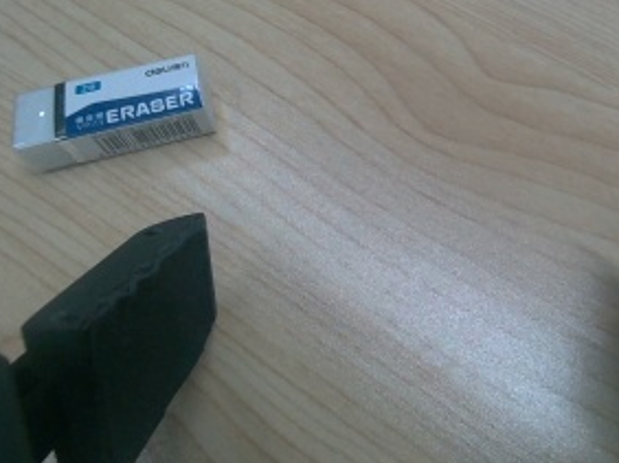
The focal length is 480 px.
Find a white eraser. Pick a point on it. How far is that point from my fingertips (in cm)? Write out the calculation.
Where the fingertips would meet: pixel (421, 235), depth ≈ 11.2 cm
White eraser: pixel (137, 108), depth ≈ 11.1 cm
Forward = object depth - fingertip depth = 11.1 - 11.2 = -0.1 cm
Right of the fingertips ≈ -6.6 cm
Down from the fingertips ≈ -3.0 cm
Straight-line distance = √(forward² + right² + down²) = √((-0.1)² + (-6.6)² + (-3.0)²) = 7.3 cm
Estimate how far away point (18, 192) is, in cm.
11.3
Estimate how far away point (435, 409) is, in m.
0.092
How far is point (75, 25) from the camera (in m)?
0.139
